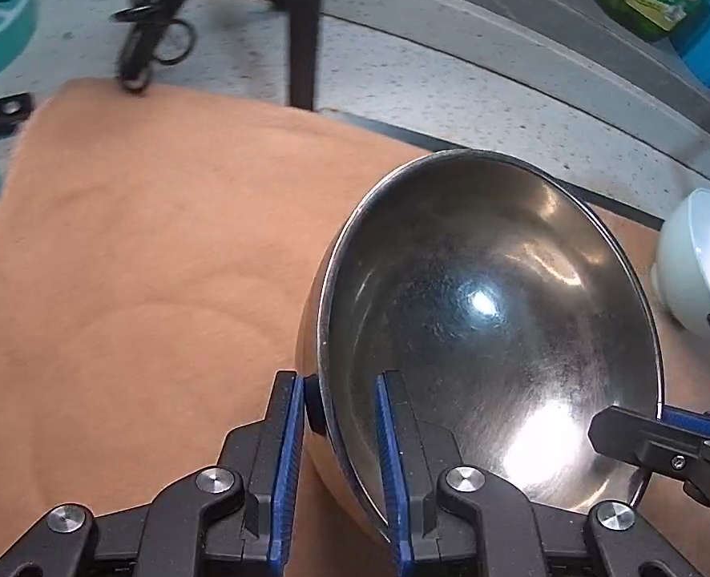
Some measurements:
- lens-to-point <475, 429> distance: 0.162 meters
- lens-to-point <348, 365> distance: 0.145 meters
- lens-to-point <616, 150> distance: 0.407 meters
